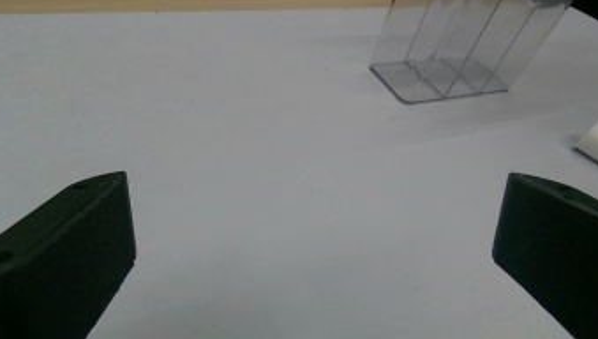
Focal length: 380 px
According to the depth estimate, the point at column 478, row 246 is 221 millimetres from the camera.
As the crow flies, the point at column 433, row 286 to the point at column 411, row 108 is 159 millimetres.
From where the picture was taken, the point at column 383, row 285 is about 191 millimetres away.
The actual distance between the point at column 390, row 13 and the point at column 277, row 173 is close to 176 millimetres.
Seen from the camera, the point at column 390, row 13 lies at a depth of 315 millimetres.
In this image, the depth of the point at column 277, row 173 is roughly 232 millimetres.
